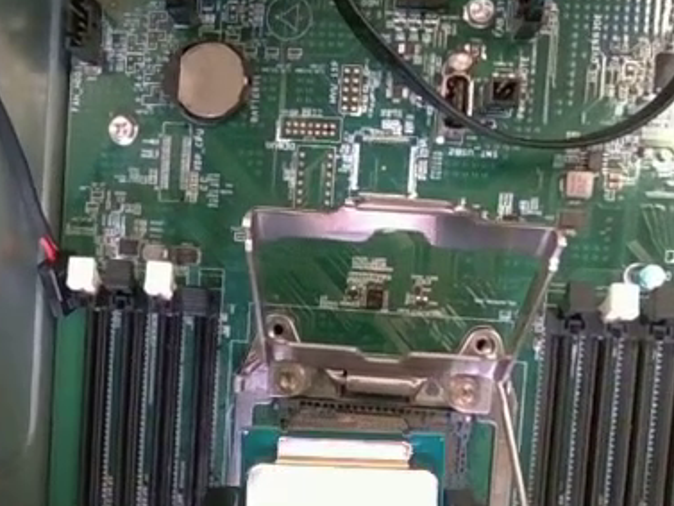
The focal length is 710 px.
Prompt: From where this photo was taken, how far away is the surface at (333, 229)?
Response: 139 mm

Prompt: What's the distance to the surface at (297, 304) from the camera position?
Response: 194 mm

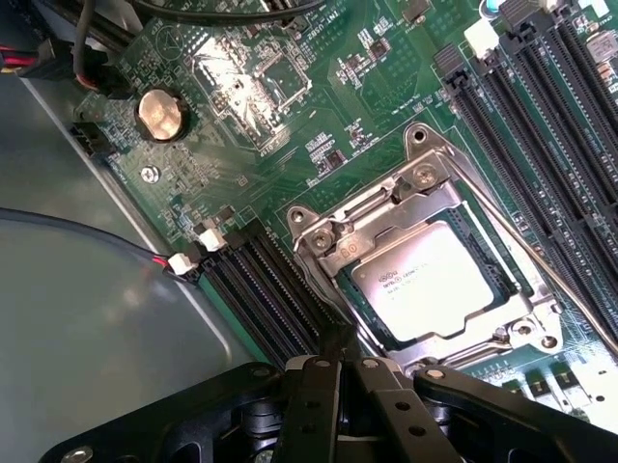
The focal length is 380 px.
Prompt: From where this photo was taken, how far away is the coin battery located at (158, 114)?
Response: 154 mm

Prompt: What's the distance to the metal load bracket located at (324, 241) from the camera position?
Response: 153 mm

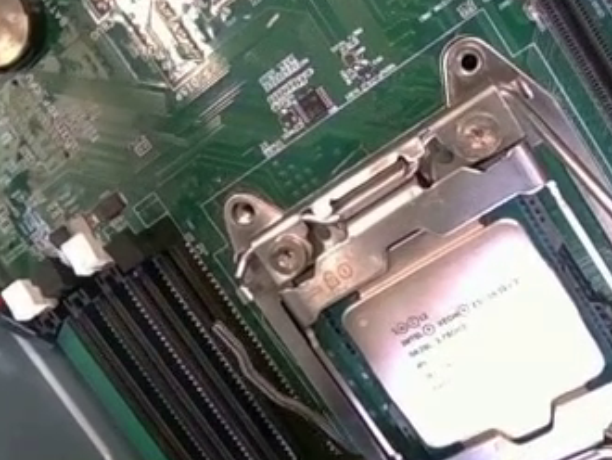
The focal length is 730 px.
Prompt: From where this photo was taken, how far away is the cpu located at (490, 334)?
Response: 150 mm

Prompt: What's the distance to the motherboard located at (334, 51) from the camera position?
Response: 151 mm

